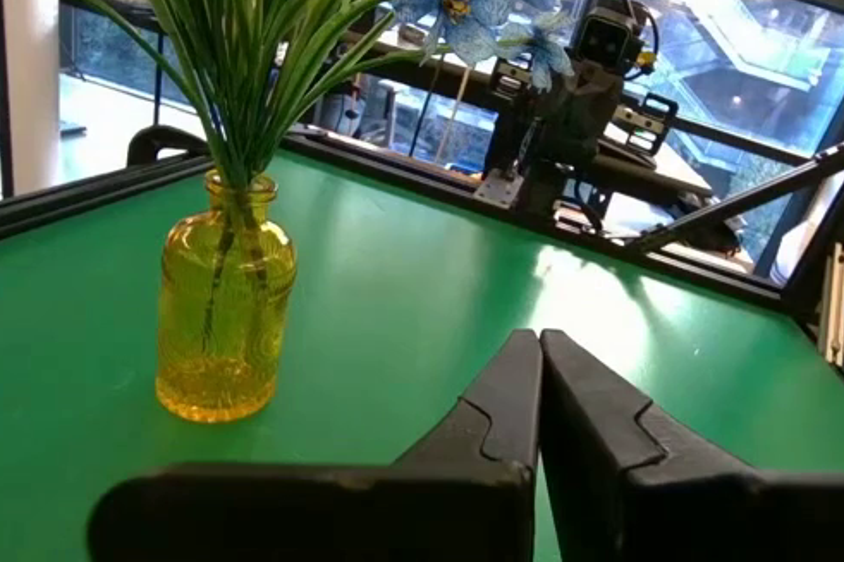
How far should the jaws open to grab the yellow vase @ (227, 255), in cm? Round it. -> 6 cm
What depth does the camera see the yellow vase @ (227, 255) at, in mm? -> 275 mm
